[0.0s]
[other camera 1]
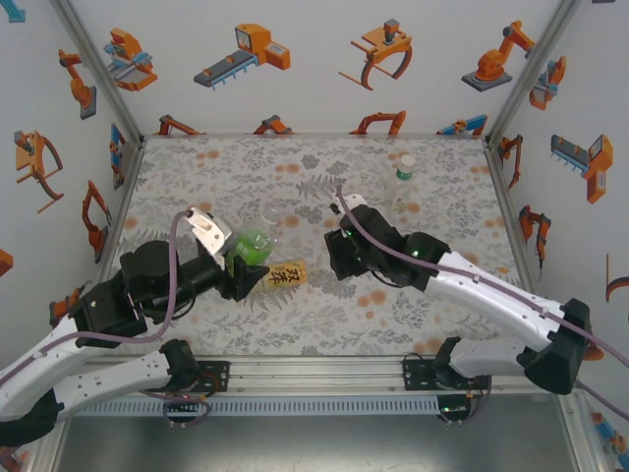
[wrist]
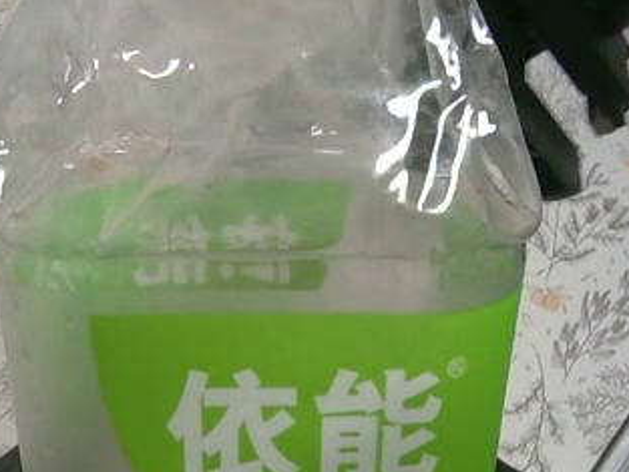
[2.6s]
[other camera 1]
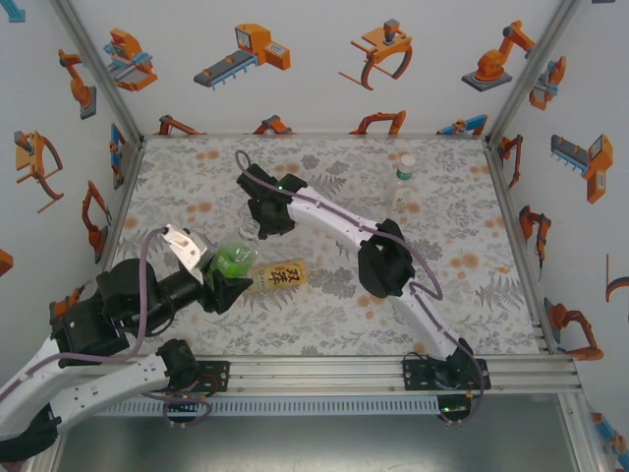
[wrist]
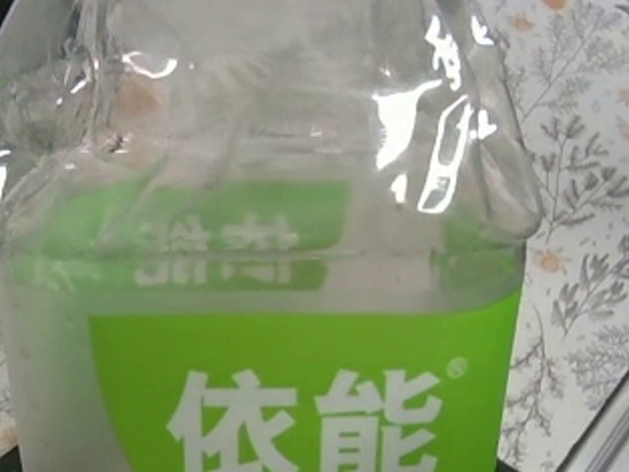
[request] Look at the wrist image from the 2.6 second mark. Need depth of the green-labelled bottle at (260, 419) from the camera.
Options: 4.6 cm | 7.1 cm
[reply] 7.1 cm
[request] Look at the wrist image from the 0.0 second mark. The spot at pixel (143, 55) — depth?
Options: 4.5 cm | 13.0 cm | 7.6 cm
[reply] 7.6 cm
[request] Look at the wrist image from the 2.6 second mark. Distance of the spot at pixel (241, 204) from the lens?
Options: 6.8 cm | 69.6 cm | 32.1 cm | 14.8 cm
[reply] 6.8 cm
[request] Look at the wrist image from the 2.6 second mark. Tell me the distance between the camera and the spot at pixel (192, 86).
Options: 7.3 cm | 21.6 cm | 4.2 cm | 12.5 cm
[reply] 7.3 cm
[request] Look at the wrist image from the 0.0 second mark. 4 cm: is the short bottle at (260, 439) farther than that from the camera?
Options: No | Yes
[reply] Yes
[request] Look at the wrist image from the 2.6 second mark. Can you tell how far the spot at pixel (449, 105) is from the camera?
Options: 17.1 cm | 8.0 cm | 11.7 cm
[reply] 8.0 cm
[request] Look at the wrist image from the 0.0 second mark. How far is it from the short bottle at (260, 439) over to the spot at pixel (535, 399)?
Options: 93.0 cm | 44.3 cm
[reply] 44.3 cm
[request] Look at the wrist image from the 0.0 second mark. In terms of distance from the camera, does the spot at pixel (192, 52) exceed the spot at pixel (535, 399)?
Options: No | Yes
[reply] No
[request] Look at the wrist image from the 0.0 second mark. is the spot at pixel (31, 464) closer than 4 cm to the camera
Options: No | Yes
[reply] No
